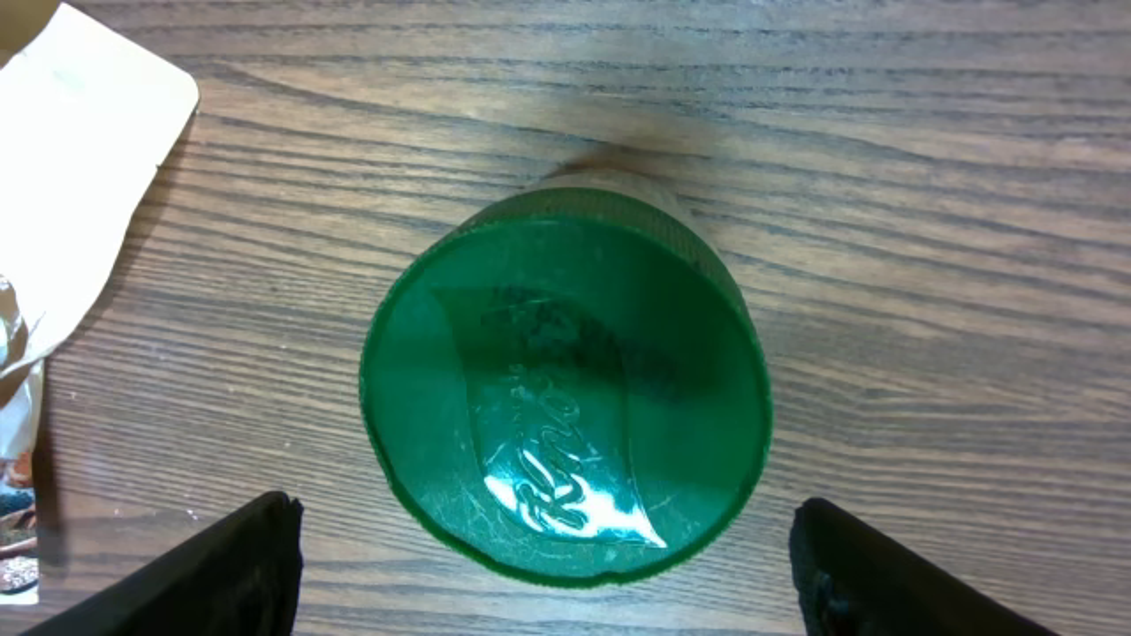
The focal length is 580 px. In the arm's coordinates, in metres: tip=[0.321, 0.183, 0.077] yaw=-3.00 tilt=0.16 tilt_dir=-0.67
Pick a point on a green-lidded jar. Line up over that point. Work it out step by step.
Green-lidded jar: at (566, 407)
Where the gripper would land: (558, 525)
Error right in the image ≈ 0.001 m
Error up in the image ≈ 0.022 m
Image right, in the arm's axes = (cos(yaw), sin(yaw)) = (cos(-3.00), sin(-3.00)) = (-0.990, -0.141)
Image up, in the arm's axes = (-sin(yaw), cos(yaw)) = (0.141, -0.990)
Move = error right * image right + error up * image up = 0.001 * (-0.990, -0.141) + 0.022 * (0.141, -0.990) = (0.002, -0.022) m
Goal = tip + move = (0.321, 0.183) + (0.002, -0.022) = (0.323, 0.161) m
Length of the move = sqrt(0.002^2 + (-0.022)^2) = 0.022 m
Lined up already (within 0.02 m)? 0.022 >= 0.02, so no
